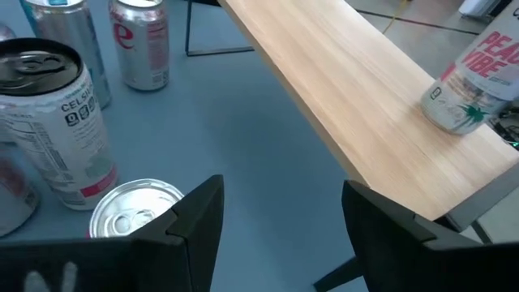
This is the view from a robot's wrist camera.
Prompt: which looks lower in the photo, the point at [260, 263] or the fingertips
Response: The point at [260, 263].

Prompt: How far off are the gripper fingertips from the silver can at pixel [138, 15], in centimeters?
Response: About 29.4 cm.

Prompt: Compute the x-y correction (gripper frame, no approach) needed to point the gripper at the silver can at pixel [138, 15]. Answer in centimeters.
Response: Left by 15.3 cm and up by 9.2 cm.

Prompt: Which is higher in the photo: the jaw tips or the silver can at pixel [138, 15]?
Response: The silver can at pixel [138, 15].

